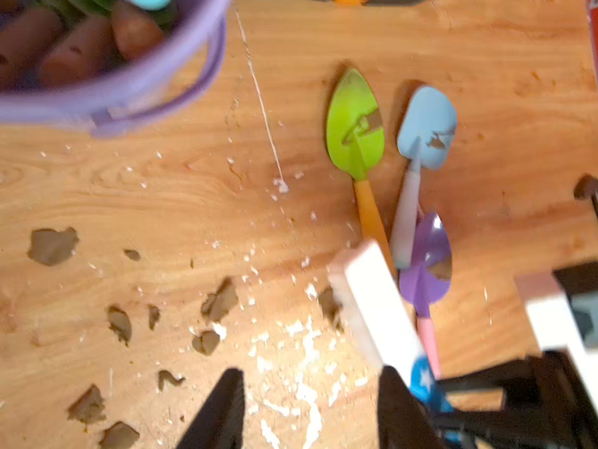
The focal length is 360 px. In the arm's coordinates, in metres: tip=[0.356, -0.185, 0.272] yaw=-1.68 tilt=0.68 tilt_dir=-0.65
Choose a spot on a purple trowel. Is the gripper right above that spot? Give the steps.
Purple trowel: pixel (427, 250)
Where the gripper would land: (197, 270)
Offset right in the picture: about 0.255 m
Offset up in the picture: about 0.010 m
Picture right, in the arm's axes = (cos(yaw), sin(yaw)) = (cos(-1.68), sin(-1.68)) = (-0.109, -0.994)
Picture up, in the arm's axes = (-sin(yaw), cos(yaw)) = (0.994, -0.109)
Move = offset right * picture right + offset up * picture up = 0.255 * (-0.109, -0.994) + 0.010 * (0.994, -0.109) = (-0.018, -0.255) m
New position = tip + move = (0.356, -0.185) + (-0.018, -0.255) = (0.338, -0.440) m
Distance to move = sqrt((-0.018)^2 + (-0.255)^2) = 0.256 m
Lined up (within 0.02 m)? 0.256 >= 0.02, so no
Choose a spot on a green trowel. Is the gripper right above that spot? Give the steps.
Green trowel: pixel (357, 123)
Where the gripper would land: (197, 270)
Offset right in the picture: about 0.164 m
Offset up in the picture: about 0.141 m
Picture right, in the arm's axes = (cos(yaw), sin(yaw)) = (cos(-1.68), sin(-1.68)) = (-0.109, -0.994)
Picture up, in the arm's axes = (-sin(yaw), cos(yaw)) = (0.994, -0.109)
Move = offset right * picture right + offset up * picture up = 0.164 * (-0.109, -0.994) + 0.141 * (0.994, -0.109) = (0.122, -0.178) m
New position = tip + move = (0.356, -0.185) + (0.122, -0.178) = (0.478, -0.363) m
Distance to move = sqrt(0.122^2 + (-0.178)^2) = 0.216 m
Lined up (within 0.02 m)? 0.216 >= 0.02, so no
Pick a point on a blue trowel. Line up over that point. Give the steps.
Blue trowel: pixel (424, 112)
Where the gripper would land: (197, 270)
Offset right in the picture: about 0.254 m
Offset up in the picture: about 0.161 m
Picture right, in the arm's axes = (cos(yaw), sin(yaw)) = (cos(-1.68), sin(-1.68)) = (-0.109, -0.994)
Picture up, in the arm's axes = (-sin(yaw), cos(yaw)) = (0.994, -0.109)
Move = offset right * picture right + offset up * picture up = 0.254 * (-0.109, -0.994) + 0.161 * (0.994, -0.109) = (0.132, -0.270) m
New position = tip + move = (0.356, -0.185) + (0.132, -0.270) = (0.488, -0.455) m
Distance to move = sqrt(0.132^2 + (-0.270)^2) = 0.301 m
Lined up before the move (within 0.02 m)? 0.301 >= 0.02, so no
